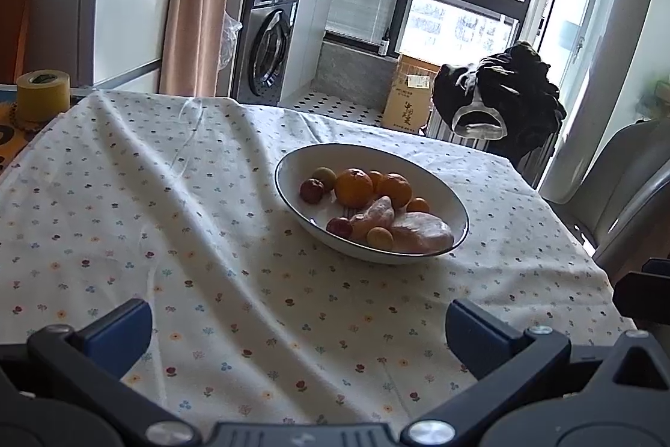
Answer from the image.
In terms of the image's left and right, which way does the yellow tape roll go to reach the white bowl at [297, 165]?
[a] right
[b] left
-> [a] right
Which horizontal direction in the frame leads the small orange at [353, 187] to the yellow tape roll?
[a] left
[b] right
-> [a] left
Tell me whether the small orange at [353, 187] needs to go down or up in the image to reach the yellow tape roll.
[a] up
[b] down
-> [a] up
Assess: is the small orange at [353, 187] narrow enough for a finger spread of 9 cm?
[a] No
[b] Yes
-> [b] Yes
Which way in the image, up or down, should the robot move the white bowl at [297, 165] to put it at the yellow tape roll?
[a] up
[b] down
-> [a] up
